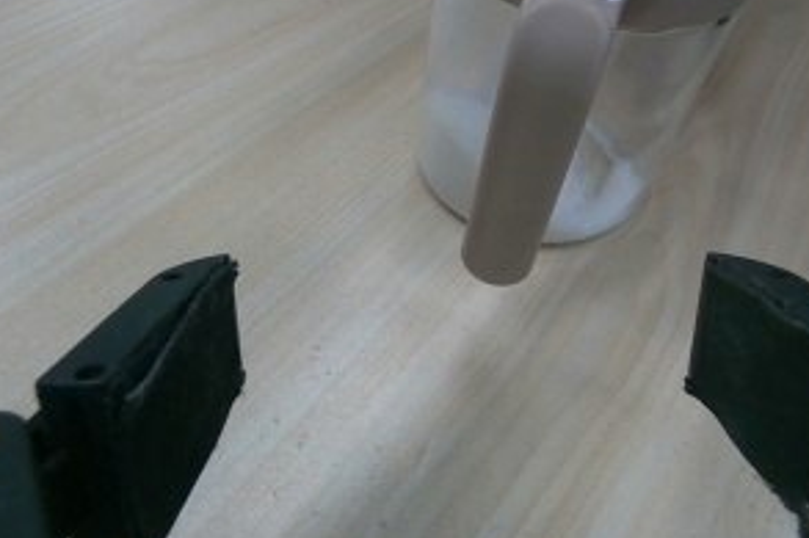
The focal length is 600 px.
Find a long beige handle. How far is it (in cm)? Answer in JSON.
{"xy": [564, 31], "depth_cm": 10.7}
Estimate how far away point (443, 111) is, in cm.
17.6
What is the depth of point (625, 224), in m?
0.202
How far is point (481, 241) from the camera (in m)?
0.141
